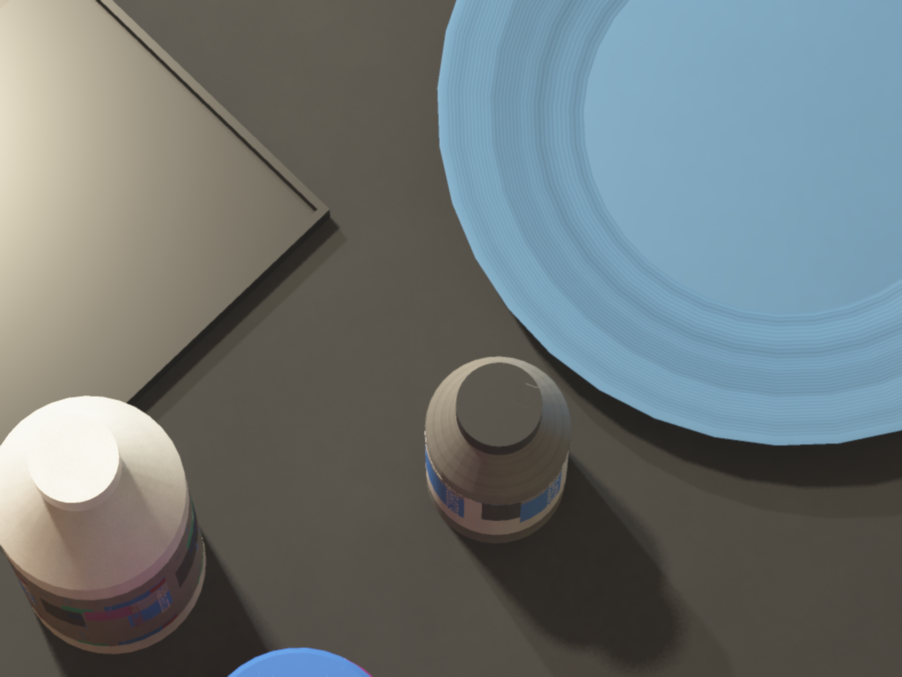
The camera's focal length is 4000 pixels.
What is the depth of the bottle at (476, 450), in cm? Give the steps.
Actual span ≈ 5.0 cm
Opposite edges: (425, 450), (568, 450)
Span in the image = 568 − 425 = 143 px
Depth = focal length × actual span / span in the image = 4000 × 5.0 / 143 = 139.9 cm
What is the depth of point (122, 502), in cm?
133.7
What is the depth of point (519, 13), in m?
1.515
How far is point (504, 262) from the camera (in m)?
1.483
